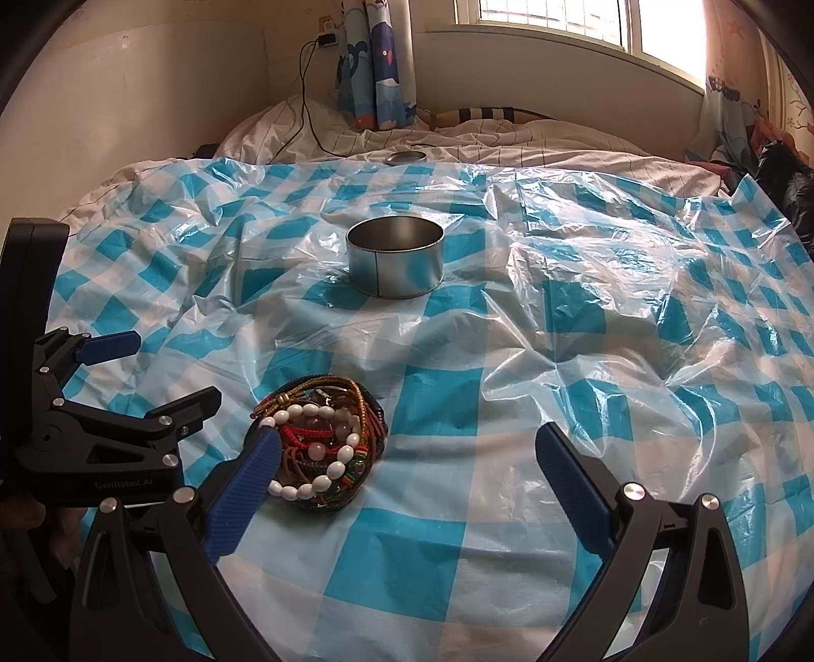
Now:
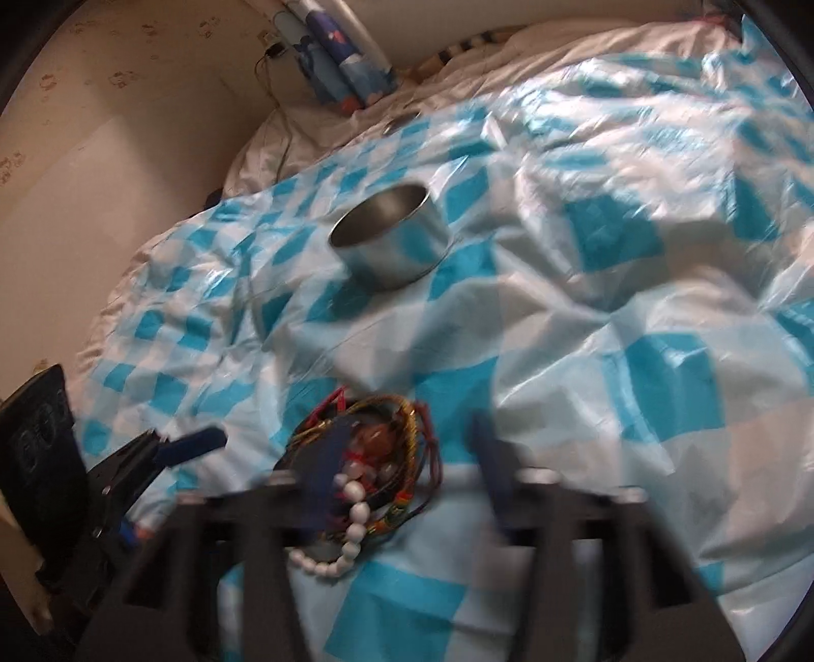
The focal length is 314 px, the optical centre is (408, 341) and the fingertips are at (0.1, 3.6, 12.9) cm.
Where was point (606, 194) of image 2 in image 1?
[575, 283]
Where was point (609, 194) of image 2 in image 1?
[578, 284]
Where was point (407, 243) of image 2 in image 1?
[413, 267]
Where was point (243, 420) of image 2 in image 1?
[221, 367]
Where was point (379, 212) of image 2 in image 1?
[397, 232]
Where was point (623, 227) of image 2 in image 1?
[581, 309]
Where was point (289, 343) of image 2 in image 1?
[283, 311]
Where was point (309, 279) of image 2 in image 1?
[307, 264]
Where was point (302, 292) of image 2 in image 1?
[301, 272]
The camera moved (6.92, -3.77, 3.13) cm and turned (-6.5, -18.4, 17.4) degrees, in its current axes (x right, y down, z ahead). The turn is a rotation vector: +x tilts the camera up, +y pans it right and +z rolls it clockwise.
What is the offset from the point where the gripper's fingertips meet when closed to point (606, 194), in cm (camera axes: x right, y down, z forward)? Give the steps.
Same point in image 1: (575, 283)
Lens distortion: too large to triangulate
Depth by eye: about 15.8 cm
Right of the camera: about 12.9 cm
Down from the camera: about -9.6 cm
Offset = (right, down, depth) - fingertips = (12.9, -9.6, 15.8) - (0.1, 3.6, 12.9) = (12.8, -13.2, 2.9) cm
If I closed now, would that point be between the fingertips? no
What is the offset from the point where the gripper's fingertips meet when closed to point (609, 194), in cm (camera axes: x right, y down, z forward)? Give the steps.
Same point in image 1: (578, 284)
Lens distortion: too large to triangulate
Depth by eye: about 15.7 cm
Right of the camera: about 13.1 cm
Down from the camera: about -9.6 cm
Offset = (right, down, depth) - fingertips = (13.1, -9.6, 15.7) - (0.1, 3.6, 12.9) = (13.0, -13.2, 2.8) cm
If I closed now, would that point be between the fingertips? no
